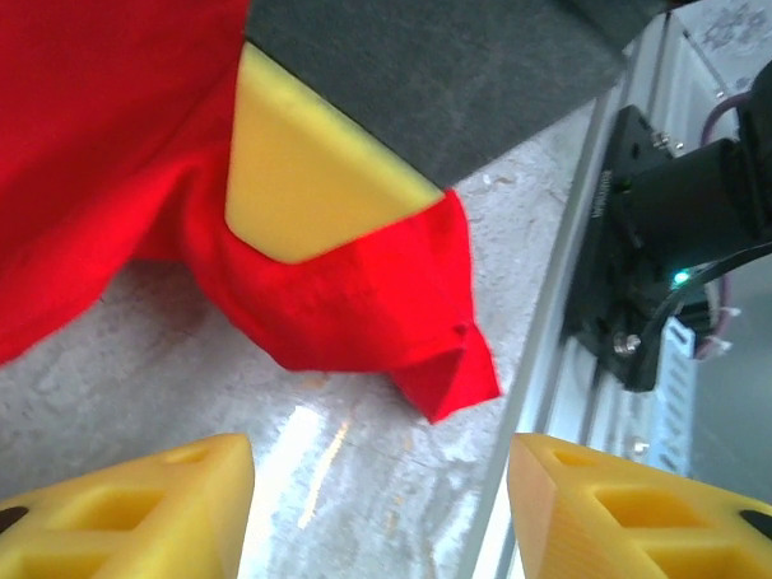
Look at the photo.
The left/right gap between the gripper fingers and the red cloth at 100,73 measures 0.085 meters to the left.
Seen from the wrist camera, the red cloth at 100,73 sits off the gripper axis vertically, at 0.062 meters up.
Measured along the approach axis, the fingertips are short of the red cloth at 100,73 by 0.092 meters.
